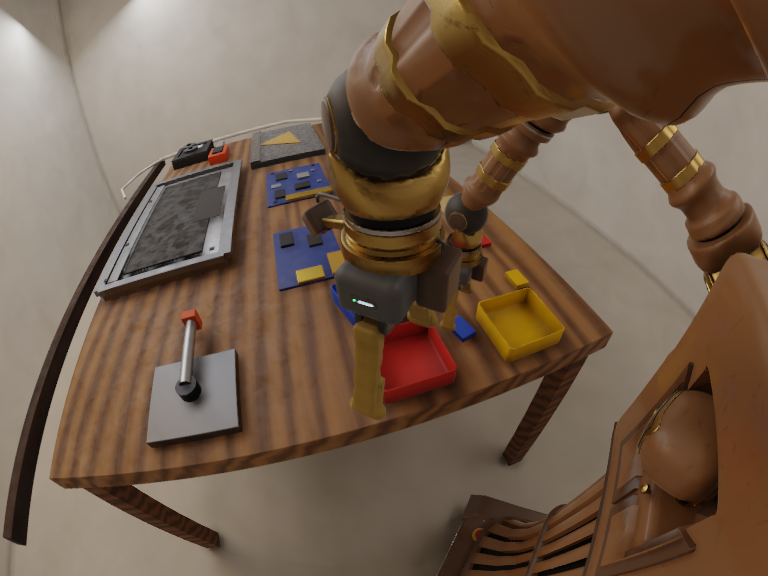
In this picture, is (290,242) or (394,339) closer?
(394,339)

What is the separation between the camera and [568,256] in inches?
85.47

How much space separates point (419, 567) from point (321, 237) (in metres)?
1.131

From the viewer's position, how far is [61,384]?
149.8 cm

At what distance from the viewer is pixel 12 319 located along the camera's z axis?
1309 millimetres

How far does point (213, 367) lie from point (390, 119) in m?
0.678

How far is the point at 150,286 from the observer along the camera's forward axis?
2.935ft

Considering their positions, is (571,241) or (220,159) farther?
(571,241)

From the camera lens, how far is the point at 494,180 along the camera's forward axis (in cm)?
47.3

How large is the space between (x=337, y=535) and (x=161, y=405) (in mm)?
833

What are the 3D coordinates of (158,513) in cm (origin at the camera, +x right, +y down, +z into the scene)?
(-63.2, 63.2, 71.5)

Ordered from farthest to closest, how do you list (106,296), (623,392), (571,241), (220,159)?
1. (571,241)
2. (220,159)
3. (623,392)
4. (106,296)

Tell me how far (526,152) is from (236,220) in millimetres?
1018

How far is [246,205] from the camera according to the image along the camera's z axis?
1.238 metres

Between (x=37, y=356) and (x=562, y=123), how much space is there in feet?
9.106

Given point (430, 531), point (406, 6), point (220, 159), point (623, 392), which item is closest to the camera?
point (406, 6)

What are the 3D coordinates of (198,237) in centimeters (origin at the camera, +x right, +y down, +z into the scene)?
(-59.1, -16.1, 102.2)

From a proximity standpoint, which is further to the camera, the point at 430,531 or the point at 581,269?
the point at 581,269

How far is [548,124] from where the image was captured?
373 mm

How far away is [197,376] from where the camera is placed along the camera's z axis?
0.638 m

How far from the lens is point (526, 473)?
3.823ft

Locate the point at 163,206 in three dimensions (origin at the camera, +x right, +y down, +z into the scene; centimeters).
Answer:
(-90.9, -33.6, 124.7)

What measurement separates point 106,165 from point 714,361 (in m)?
4.193
